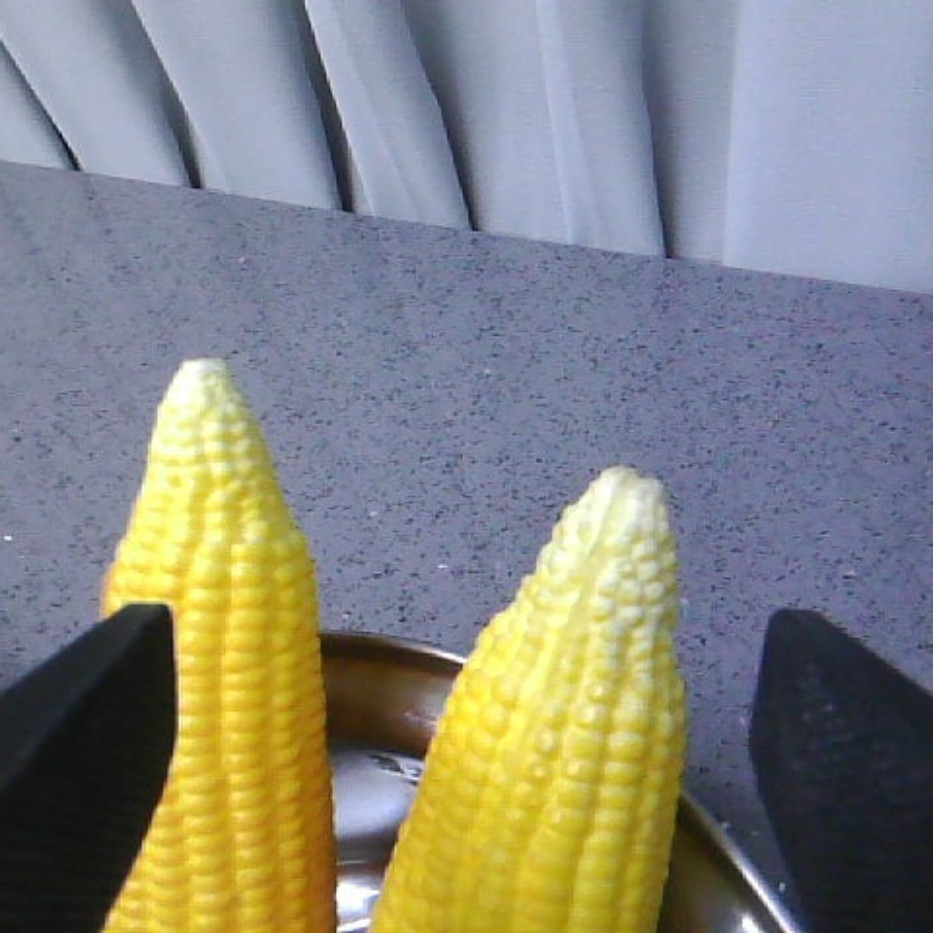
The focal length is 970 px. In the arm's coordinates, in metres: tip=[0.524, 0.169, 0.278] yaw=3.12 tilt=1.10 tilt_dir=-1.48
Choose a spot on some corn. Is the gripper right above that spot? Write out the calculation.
Corn: at (537, 827)
Spot straight below the gripper: (533, 826)
Gap right in the picture ≈ 0.000 m
Gap up in the picture ≈ 0.001 m
Picture right, in the arm's axes = (cos(yaw), sin(yaw)) = (cos(3.12), sin(3.12)) = (-1.000, 0.022)
Picture up, in the arm's axes = (-sin(yaw), cos(yaw)) = (-0.022, -1.000)
Move = gap right * picture right + gap up * picture up = 0.000 * (-1.000, 0.022) + 0.001 * (-0.022, -1.000) = (0.000, -0.001) m
New position = tip + move = (0.524, 0.169) + (0.000, -0.001) = (0.524, 0.168) m
Length of the move = sqrt(0.000^2 + (-0.001)^2) = 0.001 m
Lined up (within 0.02 m)? 0.001 < 0.02, so yes
